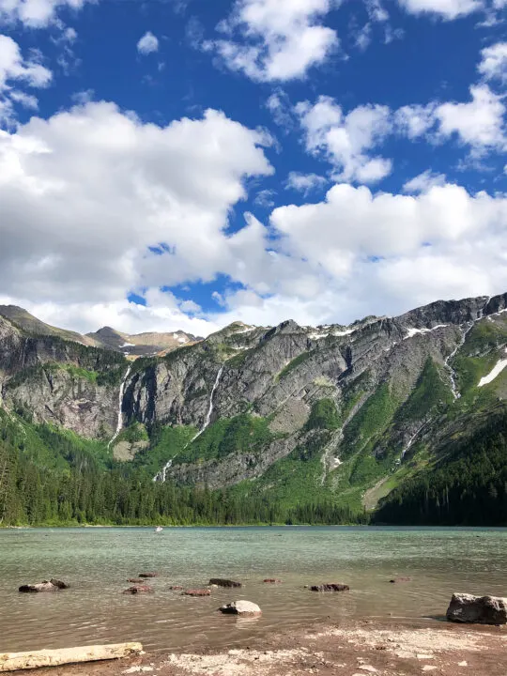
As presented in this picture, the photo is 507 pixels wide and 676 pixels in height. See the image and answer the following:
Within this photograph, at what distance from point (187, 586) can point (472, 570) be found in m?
31.0

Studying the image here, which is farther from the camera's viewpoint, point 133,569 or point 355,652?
point 133,569

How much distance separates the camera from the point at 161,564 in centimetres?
6425

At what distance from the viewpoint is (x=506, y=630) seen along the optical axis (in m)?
27.3

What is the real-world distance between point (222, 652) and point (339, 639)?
5.78m

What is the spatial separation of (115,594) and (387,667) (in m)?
25.2

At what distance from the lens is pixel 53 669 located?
64.8 feet

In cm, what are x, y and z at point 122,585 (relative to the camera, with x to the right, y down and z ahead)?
(-1084, 2047, 4438)

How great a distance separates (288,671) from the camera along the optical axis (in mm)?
19328

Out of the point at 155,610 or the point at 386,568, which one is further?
the point at 386,568

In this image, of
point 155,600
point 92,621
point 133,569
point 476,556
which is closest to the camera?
point 92,621

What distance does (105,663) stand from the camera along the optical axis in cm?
2059

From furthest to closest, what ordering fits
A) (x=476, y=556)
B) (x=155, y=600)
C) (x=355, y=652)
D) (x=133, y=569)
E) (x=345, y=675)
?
(x=476, y=556), (x=133, y=569), (x=155, y=600), (x=355, y=652), (x=345, y=675)

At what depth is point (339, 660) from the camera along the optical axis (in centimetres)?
2095

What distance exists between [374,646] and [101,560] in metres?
51.9

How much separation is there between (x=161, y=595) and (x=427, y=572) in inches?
1185

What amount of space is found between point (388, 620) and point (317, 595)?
9320 mm

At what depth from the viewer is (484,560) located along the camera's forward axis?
67188 mm

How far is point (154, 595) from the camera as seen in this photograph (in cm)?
3900

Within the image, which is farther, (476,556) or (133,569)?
(476,556)

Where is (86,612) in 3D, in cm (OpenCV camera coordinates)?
(-990, 1632, 3188)

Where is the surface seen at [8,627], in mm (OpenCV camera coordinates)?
(-12583, 14901, 27594)

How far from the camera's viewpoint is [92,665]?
20.3 metres
